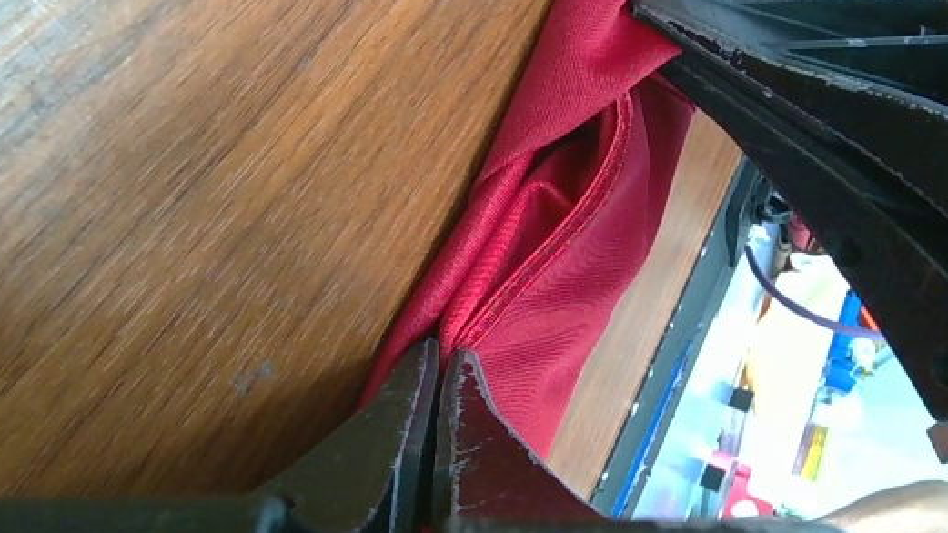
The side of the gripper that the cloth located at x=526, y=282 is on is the right.
